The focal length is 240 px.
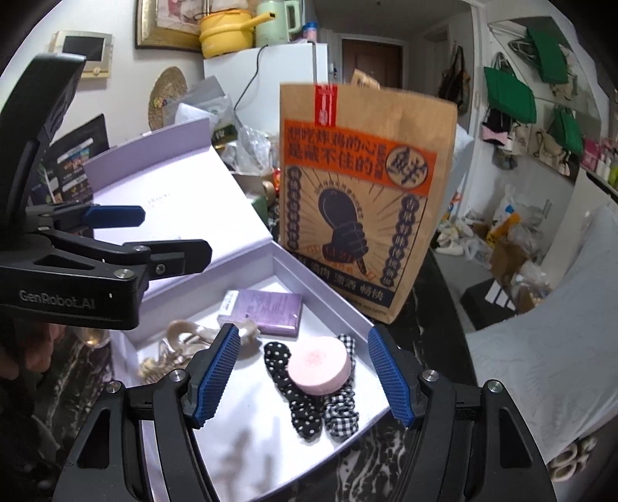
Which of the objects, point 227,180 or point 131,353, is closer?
point 131,353

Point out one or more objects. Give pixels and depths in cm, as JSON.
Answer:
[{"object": "round pink disc", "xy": [319, 365], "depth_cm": 16.5}, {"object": "dark worktop", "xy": [425, 301], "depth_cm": 27.0}]

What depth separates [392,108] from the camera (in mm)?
131

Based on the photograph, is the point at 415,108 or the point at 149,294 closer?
the point at 415,108

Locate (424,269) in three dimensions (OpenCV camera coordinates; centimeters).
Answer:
(17.6, 0.9, 31.7)

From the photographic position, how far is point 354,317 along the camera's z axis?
7.83 inches

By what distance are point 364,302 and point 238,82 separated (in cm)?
90.9

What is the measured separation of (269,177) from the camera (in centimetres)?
41.4

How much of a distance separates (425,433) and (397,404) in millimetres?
25

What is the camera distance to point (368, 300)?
0.243m

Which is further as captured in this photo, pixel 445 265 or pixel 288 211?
pixel 445 265

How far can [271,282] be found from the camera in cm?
29.4

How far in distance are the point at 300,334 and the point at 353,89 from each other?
0.748ft

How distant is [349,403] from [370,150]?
19.1cm

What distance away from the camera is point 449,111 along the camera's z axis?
0.111m

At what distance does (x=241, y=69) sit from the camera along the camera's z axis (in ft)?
2.143

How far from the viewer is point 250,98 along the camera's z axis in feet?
2.408

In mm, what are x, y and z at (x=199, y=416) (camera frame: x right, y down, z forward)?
(-34, 49, 60)
